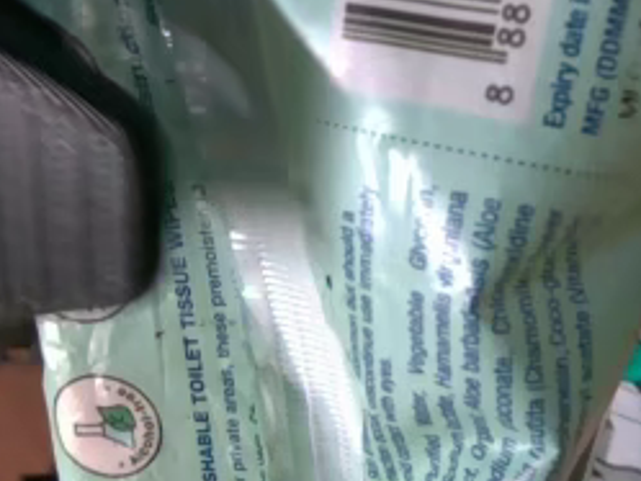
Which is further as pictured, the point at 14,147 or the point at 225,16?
the point at 225,16

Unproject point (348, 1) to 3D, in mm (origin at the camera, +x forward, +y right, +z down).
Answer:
(68, 3, -19)

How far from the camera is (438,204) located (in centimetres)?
6.6

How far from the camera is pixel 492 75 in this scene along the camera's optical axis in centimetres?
6.3

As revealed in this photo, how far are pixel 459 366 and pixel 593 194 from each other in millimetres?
18

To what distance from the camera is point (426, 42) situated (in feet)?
0.213

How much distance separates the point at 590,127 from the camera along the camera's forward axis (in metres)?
0.064

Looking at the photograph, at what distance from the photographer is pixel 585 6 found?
2.42 inches

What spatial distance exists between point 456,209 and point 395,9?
16mm

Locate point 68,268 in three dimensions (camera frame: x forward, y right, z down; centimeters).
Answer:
(6.5, -1.8, 0.2)

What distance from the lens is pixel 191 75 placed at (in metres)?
0.094

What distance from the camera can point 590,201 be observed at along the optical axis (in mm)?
66

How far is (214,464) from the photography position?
0.105 m

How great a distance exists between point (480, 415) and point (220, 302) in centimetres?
4.0

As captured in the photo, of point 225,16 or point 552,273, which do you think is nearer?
point 552,273

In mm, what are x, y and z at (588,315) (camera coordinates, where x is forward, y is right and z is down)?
(69, 23, 6)

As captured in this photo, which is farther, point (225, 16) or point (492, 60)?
point (225, 16)

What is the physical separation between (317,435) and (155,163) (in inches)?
1.76

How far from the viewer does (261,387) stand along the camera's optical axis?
99mm
